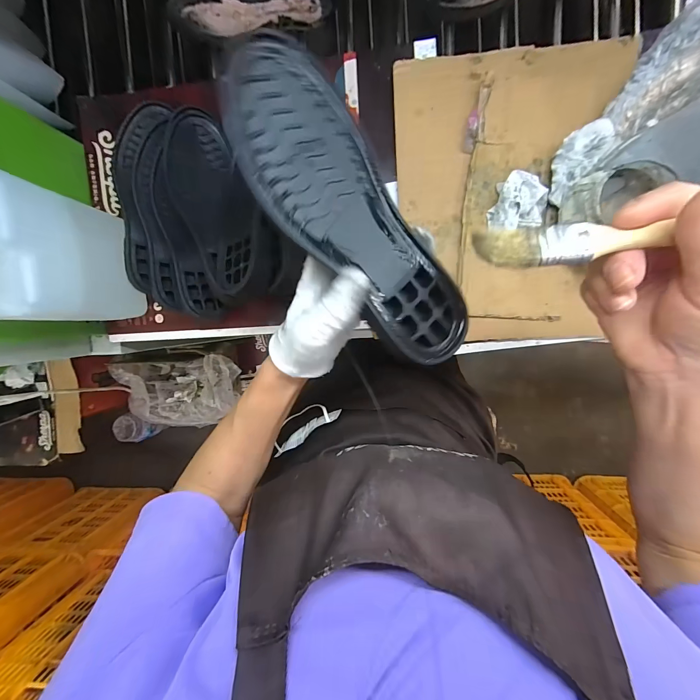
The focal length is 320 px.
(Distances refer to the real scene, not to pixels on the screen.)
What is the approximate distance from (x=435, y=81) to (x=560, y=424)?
1.07 meters

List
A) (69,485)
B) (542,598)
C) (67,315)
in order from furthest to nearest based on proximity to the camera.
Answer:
(69,485) → (67,315) → (542,598)

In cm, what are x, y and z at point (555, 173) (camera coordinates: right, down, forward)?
(21.9, -18.8, 34.2)

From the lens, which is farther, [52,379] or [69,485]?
[69,485]

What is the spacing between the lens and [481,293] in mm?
371

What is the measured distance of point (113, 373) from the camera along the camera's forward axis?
3.338ft

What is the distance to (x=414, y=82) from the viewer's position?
14.32 inches

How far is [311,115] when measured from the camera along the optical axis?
0.20 meters

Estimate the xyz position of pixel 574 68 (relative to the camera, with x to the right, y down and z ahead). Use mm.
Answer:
(241, -302, 346)

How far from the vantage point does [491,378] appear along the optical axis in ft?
3.93

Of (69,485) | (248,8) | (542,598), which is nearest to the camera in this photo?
(542,598)

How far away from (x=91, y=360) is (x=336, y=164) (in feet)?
3.73

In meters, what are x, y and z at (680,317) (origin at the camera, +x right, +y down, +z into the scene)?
(0.177, -0.017, 0.172)

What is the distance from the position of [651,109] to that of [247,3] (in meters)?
0.47

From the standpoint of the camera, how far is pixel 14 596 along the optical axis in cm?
87.5

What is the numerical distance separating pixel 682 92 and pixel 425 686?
1.794 ft

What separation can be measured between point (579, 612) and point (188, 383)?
116.4 centimetres

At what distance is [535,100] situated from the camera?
35.2 centimetres

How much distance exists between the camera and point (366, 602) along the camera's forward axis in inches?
6.63

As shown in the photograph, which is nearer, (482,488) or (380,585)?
(380,585)

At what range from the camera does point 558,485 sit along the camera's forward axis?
1.11m

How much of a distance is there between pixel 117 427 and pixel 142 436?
0.09 meters
